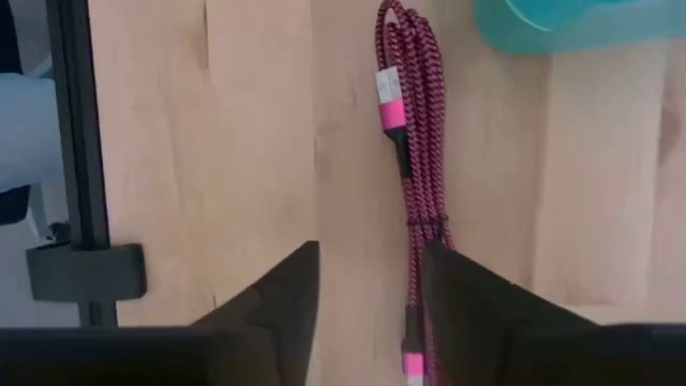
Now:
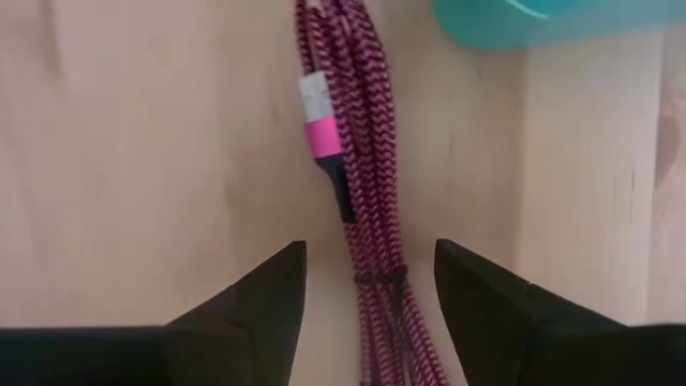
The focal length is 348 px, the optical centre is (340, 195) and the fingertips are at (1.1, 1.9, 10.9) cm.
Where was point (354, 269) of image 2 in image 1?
[408, 214]
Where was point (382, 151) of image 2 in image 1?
[435, 124]
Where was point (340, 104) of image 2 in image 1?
[407, 89]
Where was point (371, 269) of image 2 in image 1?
[421, 214]
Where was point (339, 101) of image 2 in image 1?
[406, 87]
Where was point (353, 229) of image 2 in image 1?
[409, 183]
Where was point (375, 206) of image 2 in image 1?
[427, 165]
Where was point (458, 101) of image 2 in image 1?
[495, 95]
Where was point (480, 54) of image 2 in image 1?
[514, 58]
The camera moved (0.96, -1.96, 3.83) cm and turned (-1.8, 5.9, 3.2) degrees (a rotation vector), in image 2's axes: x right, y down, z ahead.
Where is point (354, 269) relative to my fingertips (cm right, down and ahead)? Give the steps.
In image 1: (408, 214)
Lens distortion: small
With the camera's turn undone = (408, 214) rotated by (1.8, -5.9, -3.2) degrees = (372, 200)
Parallax in y = 200 − 269 = -69 px
Pixels from centre = 200 − 195 = 5 px
Depth = (focal length × move down − pixels from centre × move ahead) ÷ parallax = (348 × (-1.96) − 5 × 3.83) ÷ (-69) = (-682.08 − 19.15) ÷ (-69) = -701.23 ÷ (-69) = 10.2 cm
Right of the camera = (x − centre x) × depth ÷ focal length = (354 − 340) × 10.2 ÷ 348 = 0.4 cm
Down from the camera = (y − centre y) × depth ÷ focal length = (269 − 195) × 10.2 ÷ 348 = 2.2 cm
From the fingertips = (right, down, depth) − fingertips = (0.4, 2.2, 10.2) − (1.1, 1.9, 10.9) = (-0.7, 0.3, -0.7) cm
Between the fingers? yes
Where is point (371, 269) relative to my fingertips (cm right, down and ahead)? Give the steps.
In image 1: (421, 214)
Lens distortion: small
With the camera's turn undone = (421, 214) rotated by (1.8, -5.9, -3.2) degrees = (385, 199)
Parallax in y = 199 − 269 = -70 px
Pixels from centre = 199 − 195 = 4 px
Depth = (focal length × move down − pixels from centre × move ahead) ÷ parallax = (348 × (-1.96) − 4 × 3.83) ÷ (-70) = (-682.08 − 15.32) ÷ (-70) = -697.4 ÷ (-70) = 10.0 cm
Right of the camera = (x − centre x) × depth ÷ focal length = (371 − 340) × 10.0 ÷ 348 = 0.9 cm
Down from the camera = (y − centre y) × depth ÷ focal length = (269 − 195) × 10.0 ÷ 348 = 2.1 cm
From the fingertips = (right, down, depth) − fingertips = (0.9, 2.1, 10.0) − (1.1, 1.9, 10.9) = (-0.2, 0.2, -0.9) cm
Between the fingers? yes
